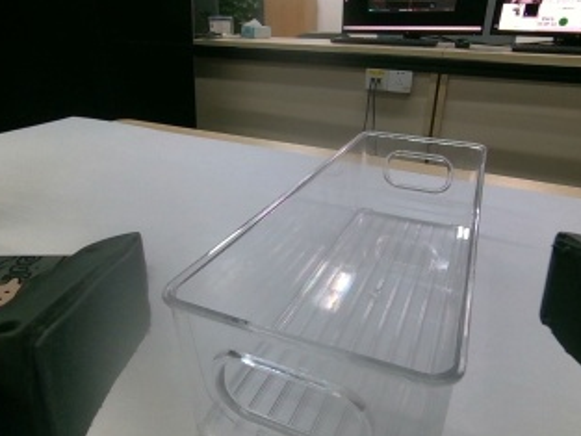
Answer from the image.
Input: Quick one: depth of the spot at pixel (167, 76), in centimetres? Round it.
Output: 147
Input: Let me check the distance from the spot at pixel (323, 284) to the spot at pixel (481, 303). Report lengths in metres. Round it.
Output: 0.10
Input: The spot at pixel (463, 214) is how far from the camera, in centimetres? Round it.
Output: 33
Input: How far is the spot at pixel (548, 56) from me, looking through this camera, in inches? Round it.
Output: 41
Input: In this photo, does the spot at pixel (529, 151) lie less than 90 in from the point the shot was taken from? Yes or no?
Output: Yes
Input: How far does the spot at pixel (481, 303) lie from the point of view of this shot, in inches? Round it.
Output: 10
